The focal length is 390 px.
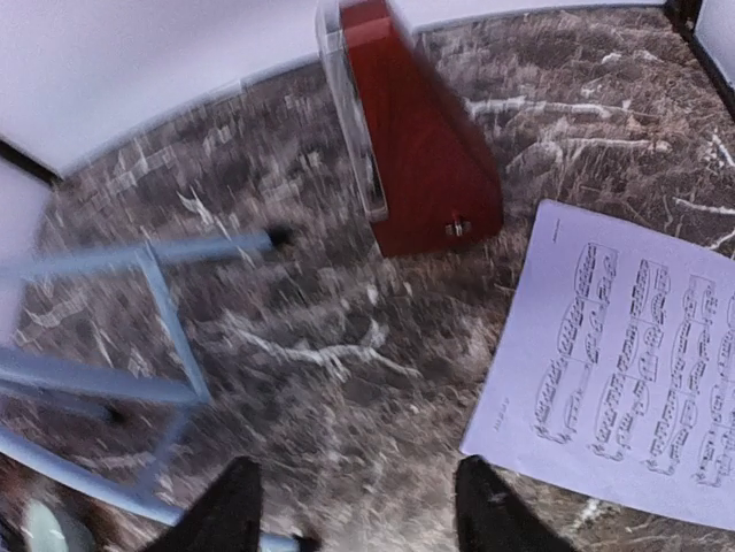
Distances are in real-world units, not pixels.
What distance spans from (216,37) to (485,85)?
1.177 ft

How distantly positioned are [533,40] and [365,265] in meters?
0.317

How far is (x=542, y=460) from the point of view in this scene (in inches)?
9.37

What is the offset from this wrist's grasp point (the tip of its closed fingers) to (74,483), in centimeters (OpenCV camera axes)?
(-15.0, 5.7, 5.7)

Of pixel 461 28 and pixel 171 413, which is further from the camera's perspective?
pixel 461 28

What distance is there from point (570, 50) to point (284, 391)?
45.3 centimetres

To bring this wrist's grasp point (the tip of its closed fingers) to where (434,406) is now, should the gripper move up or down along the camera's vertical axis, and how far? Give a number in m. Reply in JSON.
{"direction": "down", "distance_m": 0.044}

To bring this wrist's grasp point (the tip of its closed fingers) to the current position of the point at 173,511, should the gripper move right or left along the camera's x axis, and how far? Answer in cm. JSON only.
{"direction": "left", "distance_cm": 11.0}

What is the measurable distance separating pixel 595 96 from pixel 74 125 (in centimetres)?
81.0

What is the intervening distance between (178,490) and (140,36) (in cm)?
57.2

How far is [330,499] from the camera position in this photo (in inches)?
11.01

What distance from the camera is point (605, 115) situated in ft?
0.989

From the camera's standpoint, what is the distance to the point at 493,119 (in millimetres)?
340

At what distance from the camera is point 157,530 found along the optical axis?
31.8 cm

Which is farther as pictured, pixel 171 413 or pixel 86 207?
pixel 86 207

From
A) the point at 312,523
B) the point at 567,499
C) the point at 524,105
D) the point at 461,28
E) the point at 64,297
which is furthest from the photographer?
the point at 64,297

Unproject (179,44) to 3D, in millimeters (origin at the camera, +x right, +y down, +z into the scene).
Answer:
(-248, -326, 448)

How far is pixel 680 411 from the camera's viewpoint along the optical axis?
0.210 metres

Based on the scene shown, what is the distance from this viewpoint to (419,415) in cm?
28.1

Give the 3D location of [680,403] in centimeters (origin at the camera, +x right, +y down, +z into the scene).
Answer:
(23.9, 9.3, 21.2)

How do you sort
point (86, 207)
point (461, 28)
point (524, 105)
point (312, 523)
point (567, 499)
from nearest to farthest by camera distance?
point (567, 499), point (312, 523), point (524, 105), point (461, 28), point (86, 207)

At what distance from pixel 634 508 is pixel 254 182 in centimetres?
46.6

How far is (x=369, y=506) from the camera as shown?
0.268 meters

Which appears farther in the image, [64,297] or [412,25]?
[64,297]

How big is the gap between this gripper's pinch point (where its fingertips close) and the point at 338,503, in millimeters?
223

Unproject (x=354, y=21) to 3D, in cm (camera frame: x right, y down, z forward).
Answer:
(-0.1, -11.6, 15.3)

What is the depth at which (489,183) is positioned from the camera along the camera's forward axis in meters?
0.251
